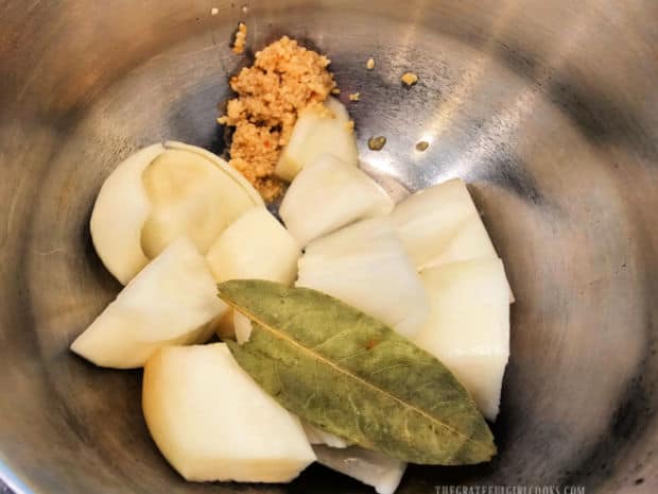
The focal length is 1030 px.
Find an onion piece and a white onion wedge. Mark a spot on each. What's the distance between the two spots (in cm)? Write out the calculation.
Onion piece: pixel (469, 325), depth ≈ 27.4 cm
White onion wedge: pixel (219, 420), depth ≈ 25.0 cm
Gap across the image ≈ 6.7 cm
Depth gap = 27.4 − 25.0 = 2.4 cm
Distance = √(gap across the image² + depth gap²) = √(6.7² + 2.4²) = 7.1 cm
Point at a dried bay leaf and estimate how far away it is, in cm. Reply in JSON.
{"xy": [355, 376], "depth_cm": 25.8}
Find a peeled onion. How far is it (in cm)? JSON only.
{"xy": [165, 204], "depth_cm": 28.4}
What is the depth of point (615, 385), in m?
0.27
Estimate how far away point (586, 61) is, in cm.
29.6
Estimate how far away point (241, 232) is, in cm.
27.9
